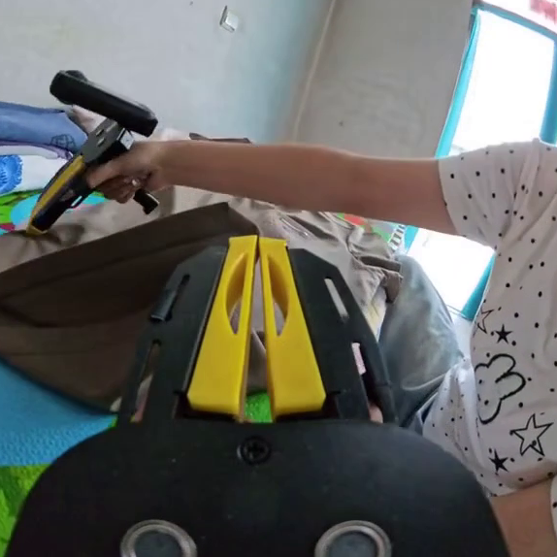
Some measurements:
From the viewpoint of this photo, point (x=156, y=403) is 62 millimeters away.
Along the camera's viewing axis, point (x=308, y=104) is 2003 millimeters out.
The distance from the camera to point (x=333, y=87) is 1870 millimeters.
Depth-wise, of point (x=229, y=2) and point (x=337, y=127), the nearer is point (x=229, y=2).
The vector from point (x=337, y=127) to point (x=156, y=403) has a length of 2366 millimeters.
Of point (x=211, y=376) and point (x=199, y=29), the camera is closer to point (x=211, y=376).
From point (x=308, y=104) to point (x=199, y=29) it is 1314 millimeters.
